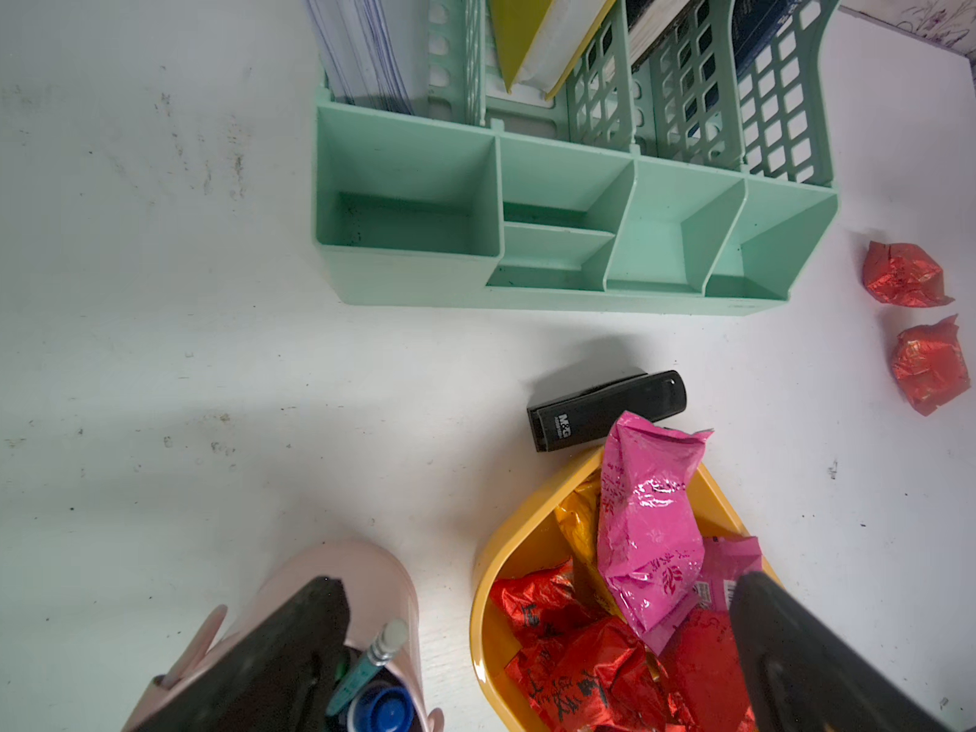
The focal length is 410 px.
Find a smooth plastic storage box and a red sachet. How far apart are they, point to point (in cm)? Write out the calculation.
Smooth plastic storage box: at (668, 202), depth ≈ 28.4 cm
Red sachet: at (929, 367), depth ≈ 38.5 cm
Difference in the image plane ≈ 29.8 cm
Depth difference = 38.5 - 28.4 = 10.1 cm
Distance = sqrt(difference in the image plane^2 + depth difference^2) = sqrt(29.8^2 + 10.1^2) = 31.5 cm
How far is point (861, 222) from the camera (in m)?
0.43
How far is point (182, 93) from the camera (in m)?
0.24
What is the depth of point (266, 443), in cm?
23.7
